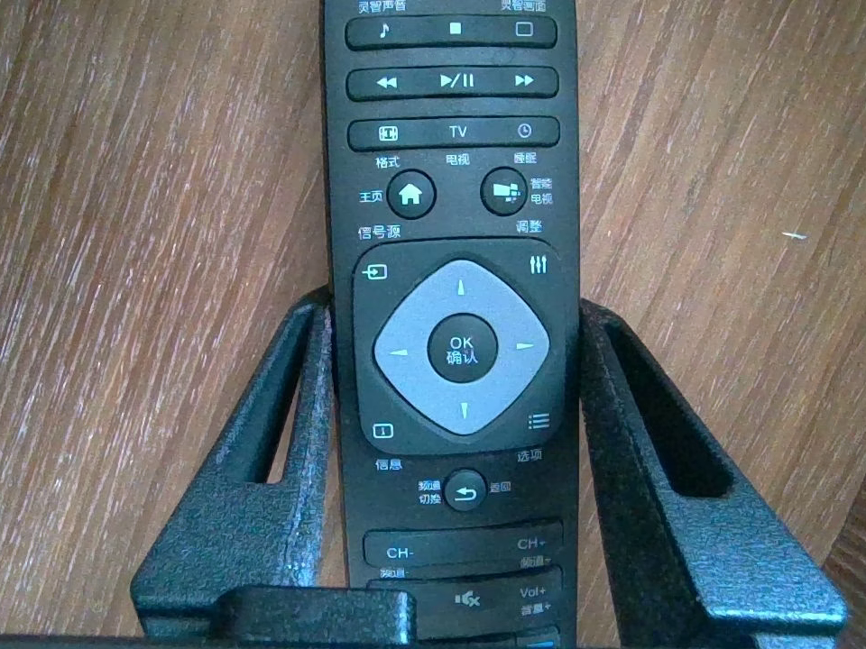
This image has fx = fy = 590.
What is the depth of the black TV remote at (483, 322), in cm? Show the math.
Physical span ≈ 4.2 cm
Opposite edges: (335, 324), (576, 321)
Span in the image = sqrt((576 - 335)^2 + (324 - 321)^2) = 241 px
Depth = focal length * physical span / span in the image = 590 * 4.2 / 241 = 10.3 cm
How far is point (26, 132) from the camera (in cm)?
12.4
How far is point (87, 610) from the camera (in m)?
0.14
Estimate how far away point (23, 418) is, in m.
0.13
